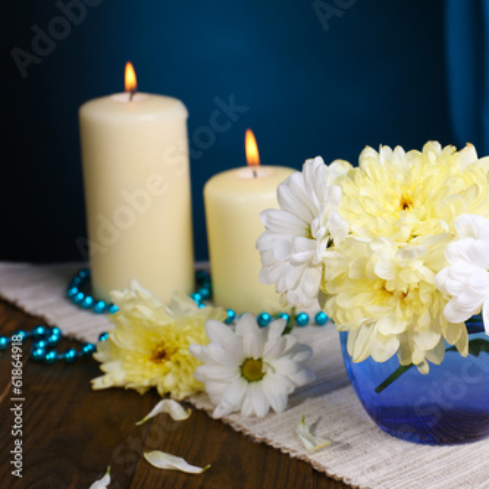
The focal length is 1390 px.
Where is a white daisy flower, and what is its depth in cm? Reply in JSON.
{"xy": [301, 232], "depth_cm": 77.5}
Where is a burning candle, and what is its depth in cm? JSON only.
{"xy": [138, 193], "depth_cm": 104.3}
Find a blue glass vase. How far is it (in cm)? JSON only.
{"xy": [444, 391], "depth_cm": 80.0}
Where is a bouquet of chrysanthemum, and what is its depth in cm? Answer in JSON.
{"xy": [448, 245], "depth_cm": 71.5}
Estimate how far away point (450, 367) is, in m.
0.796
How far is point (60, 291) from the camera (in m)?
1.112
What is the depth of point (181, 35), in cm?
124.6
